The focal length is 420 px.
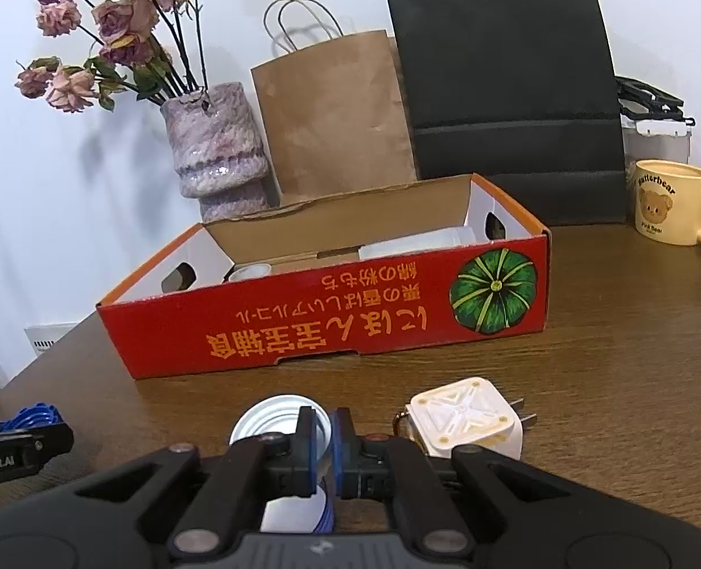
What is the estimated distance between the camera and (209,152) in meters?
0.521

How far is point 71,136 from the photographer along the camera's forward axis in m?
0.703

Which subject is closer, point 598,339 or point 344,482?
point 344,482

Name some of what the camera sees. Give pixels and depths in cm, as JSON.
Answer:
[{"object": "round purple lid", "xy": [277, 418], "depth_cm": 14.1}, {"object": "mug", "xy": [674, 203], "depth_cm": 33.9}, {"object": "white plug adapter", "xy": [465, 421], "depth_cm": 16.8}]

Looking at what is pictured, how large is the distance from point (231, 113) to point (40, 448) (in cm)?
48.4

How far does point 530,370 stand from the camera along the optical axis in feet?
0.781

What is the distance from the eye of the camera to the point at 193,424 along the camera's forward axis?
24.8 cm

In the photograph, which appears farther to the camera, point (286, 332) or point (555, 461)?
point (286, 332)

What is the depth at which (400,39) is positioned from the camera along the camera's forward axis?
428 millimetres

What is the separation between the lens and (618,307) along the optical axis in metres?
0.278

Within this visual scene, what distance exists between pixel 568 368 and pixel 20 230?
1188mm

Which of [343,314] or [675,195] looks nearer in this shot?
[343,314]

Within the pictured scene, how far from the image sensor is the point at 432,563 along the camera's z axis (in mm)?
48

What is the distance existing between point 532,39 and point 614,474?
439 millimetres

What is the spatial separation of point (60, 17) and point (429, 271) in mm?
625

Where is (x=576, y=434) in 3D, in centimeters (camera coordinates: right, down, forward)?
(11.6, 7.3, 18.3)

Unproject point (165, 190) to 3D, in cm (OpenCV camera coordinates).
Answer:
(-33.5, -17.8, 70.9)

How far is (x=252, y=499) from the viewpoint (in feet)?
0.227
